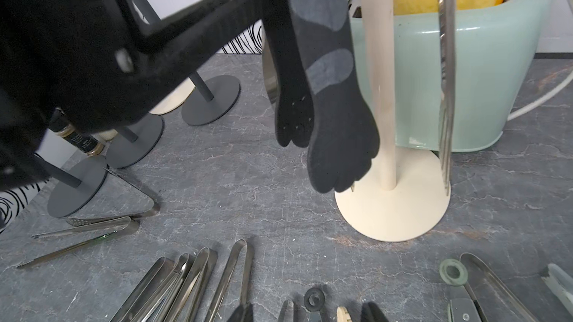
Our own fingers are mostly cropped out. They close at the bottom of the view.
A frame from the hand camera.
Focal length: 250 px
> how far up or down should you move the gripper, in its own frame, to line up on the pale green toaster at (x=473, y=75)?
For the arm to point straight at the pale green toaster at (x=473, y=75), its up/down shift in the end effector's frame is 2 in up.
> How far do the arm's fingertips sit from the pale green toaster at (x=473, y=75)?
The pale green toaster at (x=473, y=75) sits 9 in from the gripper's fingertips.
